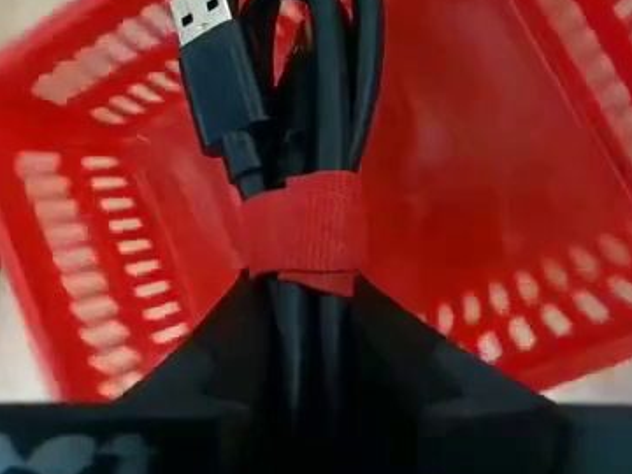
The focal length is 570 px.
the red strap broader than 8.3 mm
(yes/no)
Yes
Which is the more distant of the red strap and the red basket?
red basket
